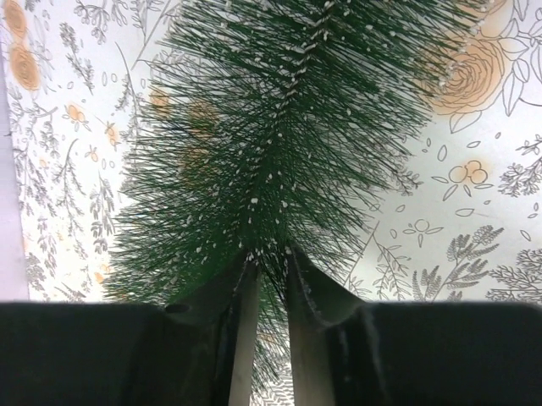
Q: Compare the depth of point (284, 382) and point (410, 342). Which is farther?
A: point (284, 382)
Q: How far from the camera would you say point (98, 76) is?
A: 0.266 metres
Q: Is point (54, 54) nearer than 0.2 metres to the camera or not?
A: nope
